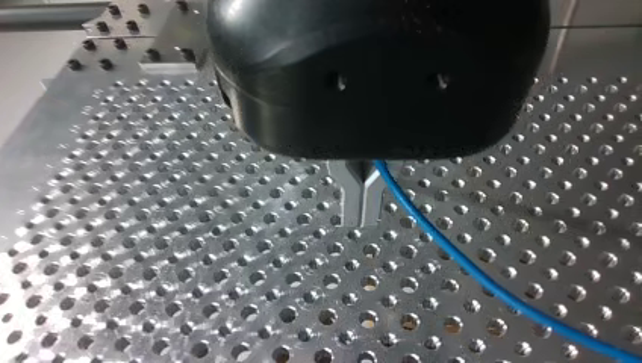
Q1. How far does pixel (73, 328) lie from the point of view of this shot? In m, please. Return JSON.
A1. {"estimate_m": 0.238}

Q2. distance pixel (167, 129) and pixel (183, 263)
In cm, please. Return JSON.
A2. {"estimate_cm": 12.0}

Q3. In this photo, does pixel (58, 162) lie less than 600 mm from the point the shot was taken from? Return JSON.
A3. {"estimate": true}

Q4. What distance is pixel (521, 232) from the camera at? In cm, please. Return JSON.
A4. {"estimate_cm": 25.2}

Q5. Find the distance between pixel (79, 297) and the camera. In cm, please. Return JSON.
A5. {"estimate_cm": 25.0}

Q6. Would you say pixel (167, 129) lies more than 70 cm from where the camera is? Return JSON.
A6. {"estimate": false}

